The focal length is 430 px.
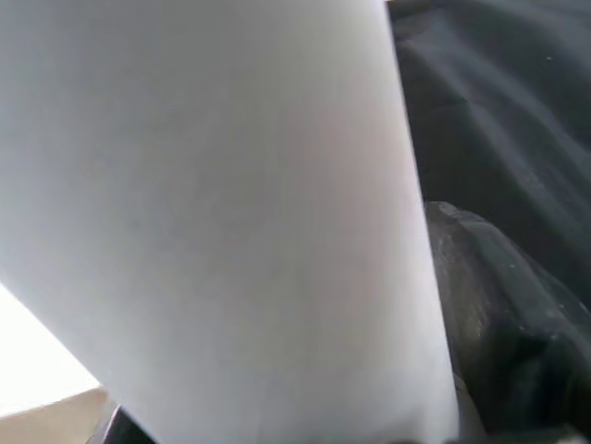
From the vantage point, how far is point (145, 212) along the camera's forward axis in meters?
0.06

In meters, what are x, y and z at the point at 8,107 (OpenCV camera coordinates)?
(-0.035, -0.014, 0.051)

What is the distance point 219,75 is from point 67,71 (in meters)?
0.02

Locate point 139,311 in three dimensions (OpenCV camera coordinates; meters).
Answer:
(-0.022, 0.013, 0.060)

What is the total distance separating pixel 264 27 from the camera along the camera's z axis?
4.7 centimetres

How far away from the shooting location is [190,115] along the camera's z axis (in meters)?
0.05

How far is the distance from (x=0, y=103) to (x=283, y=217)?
0.04 meters

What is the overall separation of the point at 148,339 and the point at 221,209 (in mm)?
24

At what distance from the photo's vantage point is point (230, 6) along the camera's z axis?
45mm

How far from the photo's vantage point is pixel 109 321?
0.201 ft

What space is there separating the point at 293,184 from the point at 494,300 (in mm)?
35

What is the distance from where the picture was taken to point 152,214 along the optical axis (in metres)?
0.06

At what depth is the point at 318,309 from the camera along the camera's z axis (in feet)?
0.20

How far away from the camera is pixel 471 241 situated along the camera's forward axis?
0.07 meters

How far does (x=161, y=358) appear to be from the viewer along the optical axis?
0.06m

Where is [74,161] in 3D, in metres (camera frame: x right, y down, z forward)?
(-0.028, -0.008, 0.053)

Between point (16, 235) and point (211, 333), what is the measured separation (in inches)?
1.16

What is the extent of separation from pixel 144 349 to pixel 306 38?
4.9 centimetres
